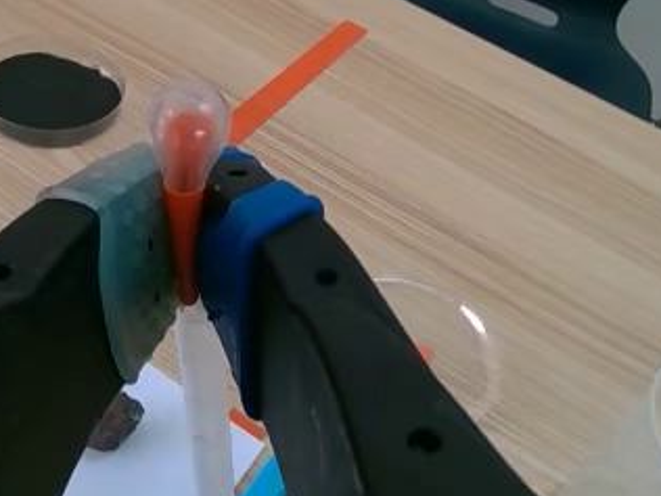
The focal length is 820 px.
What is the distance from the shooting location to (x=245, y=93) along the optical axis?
1.695ft

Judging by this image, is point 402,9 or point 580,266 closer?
point 580,266

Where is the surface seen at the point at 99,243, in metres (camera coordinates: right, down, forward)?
(-0.028, -0.001, 0.098)

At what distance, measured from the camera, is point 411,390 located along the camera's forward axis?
0.074 metres

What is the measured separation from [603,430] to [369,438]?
0.377 metres

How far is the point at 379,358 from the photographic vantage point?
0.078 m

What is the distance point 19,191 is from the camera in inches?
16.55

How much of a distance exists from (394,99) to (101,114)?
196 mm

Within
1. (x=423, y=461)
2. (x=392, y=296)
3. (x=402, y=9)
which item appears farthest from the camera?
(x=402, y=9)

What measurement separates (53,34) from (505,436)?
14.24 inches

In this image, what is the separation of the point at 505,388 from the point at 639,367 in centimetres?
8.2

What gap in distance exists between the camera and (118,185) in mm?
104

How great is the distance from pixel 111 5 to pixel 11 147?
6.18 inches

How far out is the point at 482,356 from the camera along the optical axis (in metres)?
0.426

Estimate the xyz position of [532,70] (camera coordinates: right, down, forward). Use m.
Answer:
(0.149, -0.133, 0.611)

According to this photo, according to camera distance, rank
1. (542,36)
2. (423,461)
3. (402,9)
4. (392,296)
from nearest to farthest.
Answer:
(423,461) < (392,296) < (402,9) < (542,36)

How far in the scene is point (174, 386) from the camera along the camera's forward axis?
14.68 inches

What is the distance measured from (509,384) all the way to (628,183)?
200 millimetres

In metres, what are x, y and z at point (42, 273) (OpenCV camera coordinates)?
(-0.031, 0.003, 0.086)

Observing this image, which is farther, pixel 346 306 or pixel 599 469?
pixel 599 469

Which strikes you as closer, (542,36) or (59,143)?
(59,143)

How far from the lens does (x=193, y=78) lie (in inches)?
20.21

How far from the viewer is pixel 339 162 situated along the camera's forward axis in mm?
495
